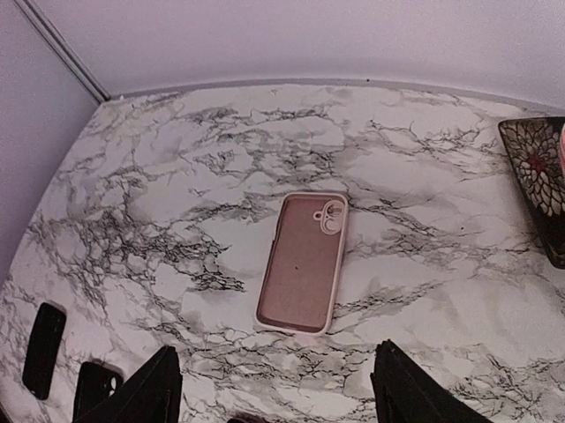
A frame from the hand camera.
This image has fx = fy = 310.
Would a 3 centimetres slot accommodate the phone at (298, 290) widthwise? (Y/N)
N.
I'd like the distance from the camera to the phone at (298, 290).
29.6 centimetres.
